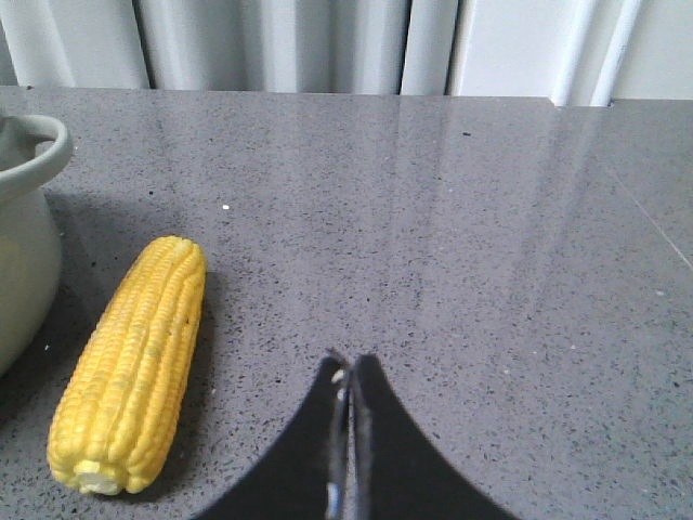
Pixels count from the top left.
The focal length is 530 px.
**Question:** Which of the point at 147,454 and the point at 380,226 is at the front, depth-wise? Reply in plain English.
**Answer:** The point at 147,454 and the point at 380,226 differ in depth, and the closer of them is the point at 147,454.

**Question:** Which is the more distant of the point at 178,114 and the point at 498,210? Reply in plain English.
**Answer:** When the point at 178,114 and the point at 498,210 are compared by camera distance, the farther is the point at 178,114.

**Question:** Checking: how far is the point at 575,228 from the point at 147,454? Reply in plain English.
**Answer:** The estimated distance from the point at 147,454 to the point at 575,228 is 35.1 centimetres.

